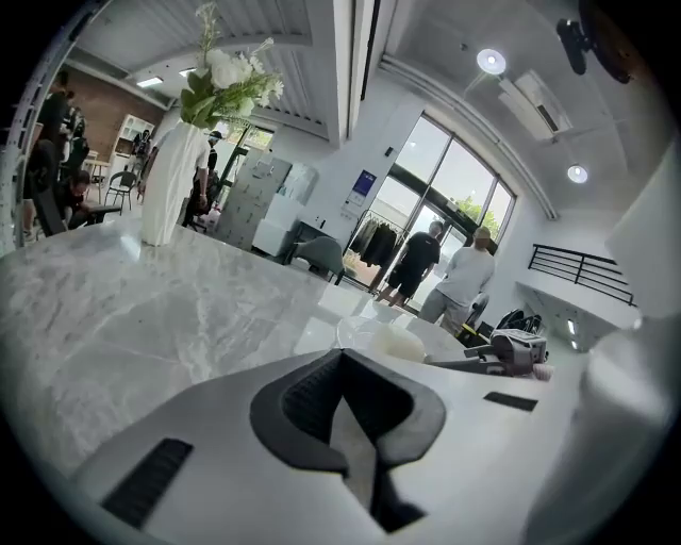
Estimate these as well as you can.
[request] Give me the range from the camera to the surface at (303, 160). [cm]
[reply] approx. 277.4 cm
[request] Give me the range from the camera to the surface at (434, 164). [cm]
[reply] approx. 299.8 cm
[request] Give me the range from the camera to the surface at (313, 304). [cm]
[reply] approx. 33.7 cm
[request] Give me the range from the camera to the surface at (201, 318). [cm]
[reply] approx. 15.7 cm
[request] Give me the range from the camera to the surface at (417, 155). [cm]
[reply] approx. 295.8 cm
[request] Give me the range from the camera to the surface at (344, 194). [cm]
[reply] approx. 292.7 cm
